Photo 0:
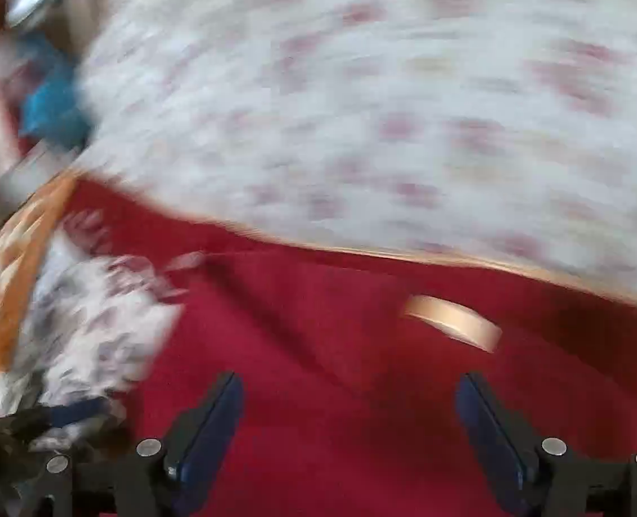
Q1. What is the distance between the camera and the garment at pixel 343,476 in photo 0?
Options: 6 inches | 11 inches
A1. 6 inches

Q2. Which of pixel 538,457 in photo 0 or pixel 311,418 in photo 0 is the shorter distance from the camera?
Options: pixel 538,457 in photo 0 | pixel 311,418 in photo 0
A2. pixel 538,457 in photo 0

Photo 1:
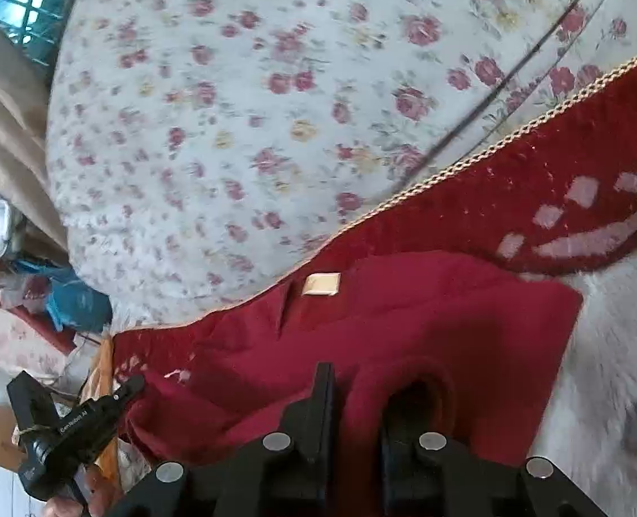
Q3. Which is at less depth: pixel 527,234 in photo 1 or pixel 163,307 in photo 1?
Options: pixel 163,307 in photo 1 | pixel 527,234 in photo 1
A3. pixel 527,234 in photo 1

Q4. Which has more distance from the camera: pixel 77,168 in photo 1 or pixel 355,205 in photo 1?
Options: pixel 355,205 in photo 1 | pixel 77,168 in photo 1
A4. pixel 77,168 in photo 1

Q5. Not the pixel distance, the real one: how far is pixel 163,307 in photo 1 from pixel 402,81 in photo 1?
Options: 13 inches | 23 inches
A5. 23 inches

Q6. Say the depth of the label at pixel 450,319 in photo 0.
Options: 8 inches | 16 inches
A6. 8 inches

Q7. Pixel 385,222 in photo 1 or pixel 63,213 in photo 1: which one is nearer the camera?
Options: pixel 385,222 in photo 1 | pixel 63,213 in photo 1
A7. pixel 385,222 in photo 1

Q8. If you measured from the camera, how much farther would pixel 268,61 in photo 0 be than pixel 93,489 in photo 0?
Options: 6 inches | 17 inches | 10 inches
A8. 10 inches

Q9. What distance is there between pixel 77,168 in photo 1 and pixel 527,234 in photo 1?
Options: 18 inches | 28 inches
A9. 28 inches

